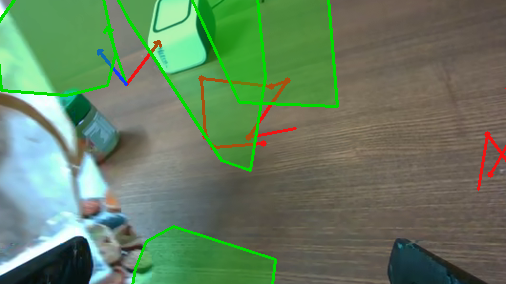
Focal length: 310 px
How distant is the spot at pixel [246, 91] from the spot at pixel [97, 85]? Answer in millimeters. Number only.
391
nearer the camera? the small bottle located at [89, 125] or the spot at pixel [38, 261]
spot at pixel [38, 261]
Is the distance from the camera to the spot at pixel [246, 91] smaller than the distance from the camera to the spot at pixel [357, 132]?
No
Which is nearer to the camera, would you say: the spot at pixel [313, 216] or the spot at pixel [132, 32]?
spot at pixel [313, 216]
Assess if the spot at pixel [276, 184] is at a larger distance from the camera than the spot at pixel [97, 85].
No
